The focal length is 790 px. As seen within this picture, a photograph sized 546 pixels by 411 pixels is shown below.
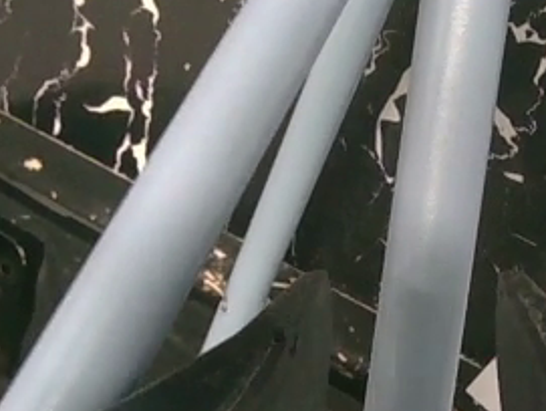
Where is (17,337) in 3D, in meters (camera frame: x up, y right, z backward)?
(-0.057, -0.109, -0.370)

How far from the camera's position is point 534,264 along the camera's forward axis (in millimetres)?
235

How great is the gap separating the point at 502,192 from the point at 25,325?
227 millimetres

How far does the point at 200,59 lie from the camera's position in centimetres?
29.2

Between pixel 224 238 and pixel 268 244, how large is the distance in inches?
2.27

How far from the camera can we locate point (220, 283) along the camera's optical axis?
1.045 ft

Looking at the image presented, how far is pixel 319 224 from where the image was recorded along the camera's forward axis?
0.908 feet

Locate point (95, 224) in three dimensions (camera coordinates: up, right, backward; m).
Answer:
(-0.008, -0.072, -0.351)

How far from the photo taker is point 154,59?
0.30 meters

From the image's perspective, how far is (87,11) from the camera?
0.32 meters

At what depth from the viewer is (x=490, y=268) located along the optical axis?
244mm

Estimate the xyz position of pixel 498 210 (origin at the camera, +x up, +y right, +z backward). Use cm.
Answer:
(-0.2, 7.0, -23.9)

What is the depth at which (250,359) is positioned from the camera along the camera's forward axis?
101 mm

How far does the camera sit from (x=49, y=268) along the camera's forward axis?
358 millimetres
